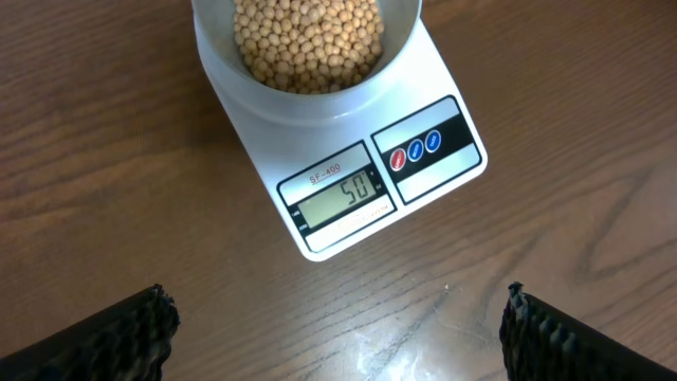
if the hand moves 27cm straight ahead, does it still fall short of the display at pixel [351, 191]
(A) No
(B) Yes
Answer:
A
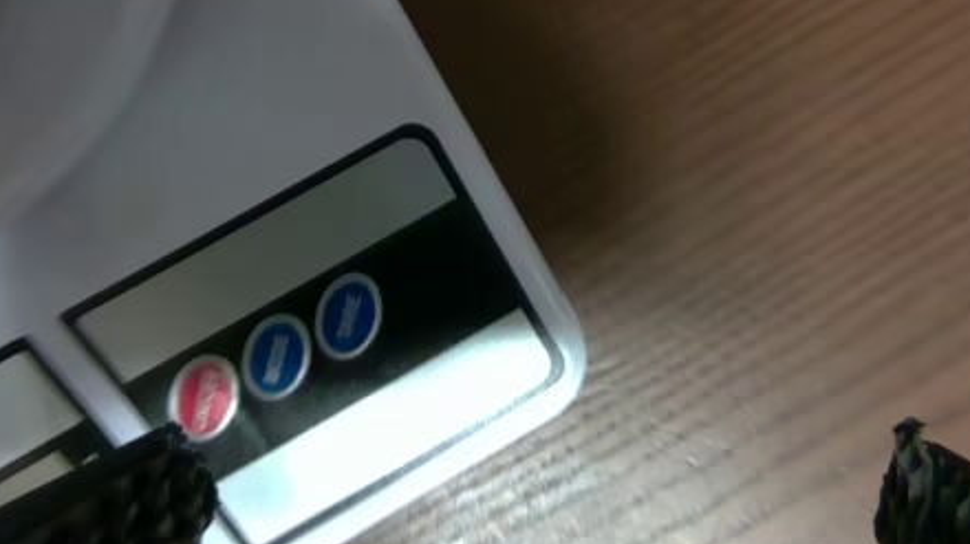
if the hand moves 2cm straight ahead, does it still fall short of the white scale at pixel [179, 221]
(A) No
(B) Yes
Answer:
B
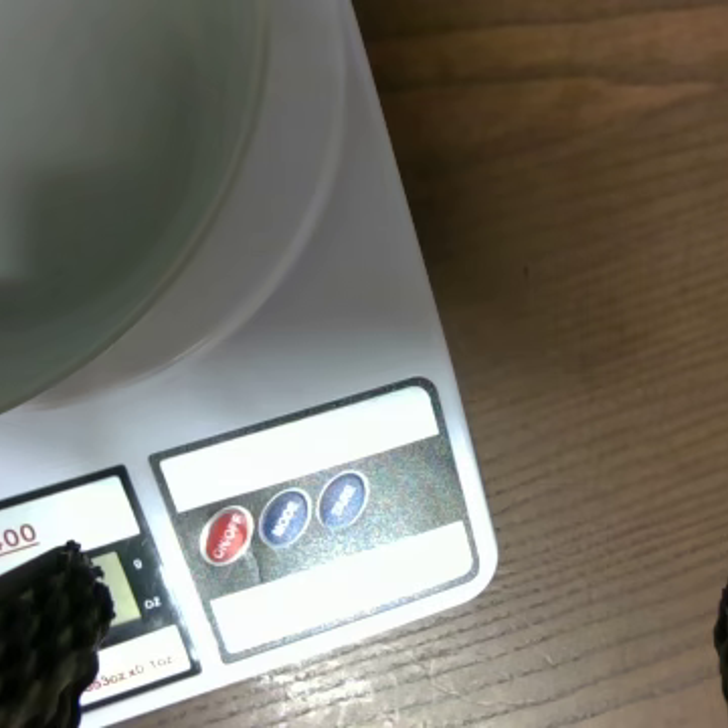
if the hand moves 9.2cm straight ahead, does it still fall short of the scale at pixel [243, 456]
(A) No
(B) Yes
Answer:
A
